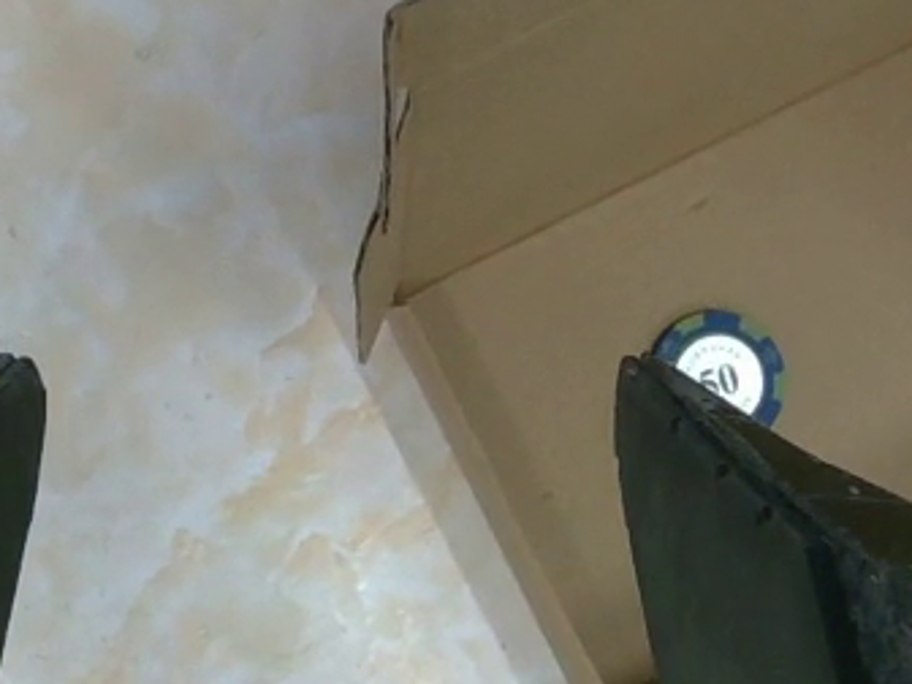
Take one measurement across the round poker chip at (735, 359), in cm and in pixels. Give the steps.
Real span: about 3.7 cm
Opposite edges: (677, 321), (783, 391)
Apparent span = sqrt((783 - 677)^2 + (391 - 321)^2) = 127 px
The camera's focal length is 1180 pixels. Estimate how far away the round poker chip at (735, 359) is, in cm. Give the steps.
Distance from the camera = focal length * real span / apparent span = 1180 * 3.7 / 127 = 34.4 cm
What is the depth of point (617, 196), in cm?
34.1
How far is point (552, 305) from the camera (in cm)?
33.8
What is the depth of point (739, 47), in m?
0.250
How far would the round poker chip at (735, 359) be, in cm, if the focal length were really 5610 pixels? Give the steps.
Distance from the camera = focal length * real span / apparent span = 5610 * 3.7 / 127 = 163.4 cm
